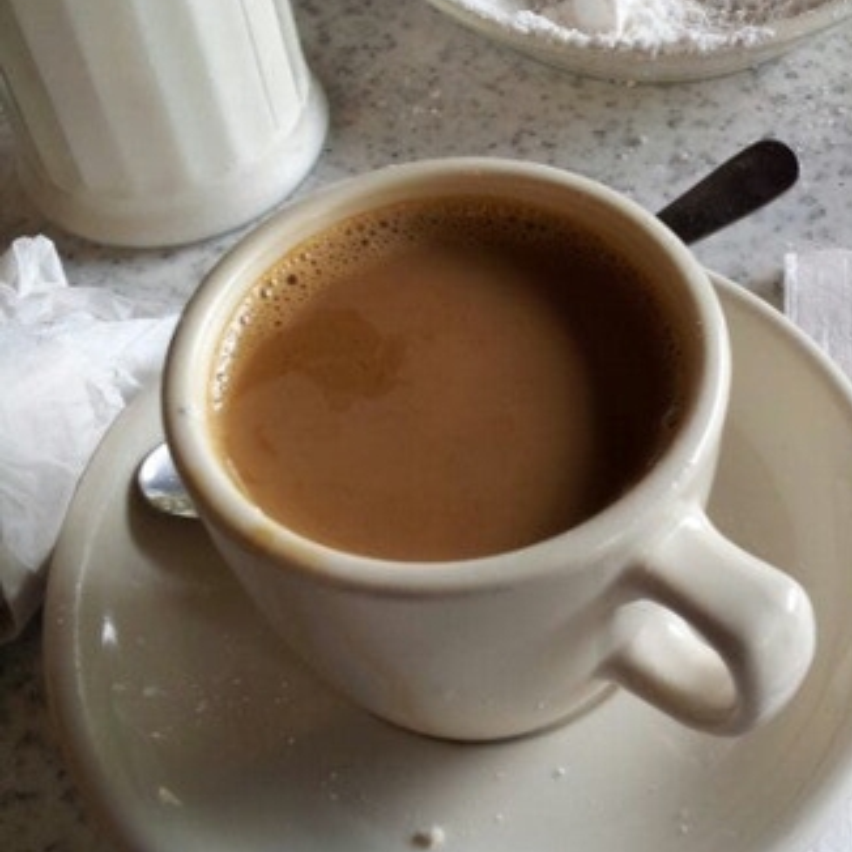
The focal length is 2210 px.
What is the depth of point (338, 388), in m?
0.351
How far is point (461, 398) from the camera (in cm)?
35.1
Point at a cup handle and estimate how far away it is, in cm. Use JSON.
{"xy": [712, 633], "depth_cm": 31.3}
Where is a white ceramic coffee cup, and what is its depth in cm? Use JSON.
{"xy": [531, 594], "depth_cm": 31.7}
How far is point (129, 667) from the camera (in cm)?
36.0
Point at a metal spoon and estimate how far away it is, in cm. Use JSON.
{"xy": [680, 218], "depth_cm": 44.3}
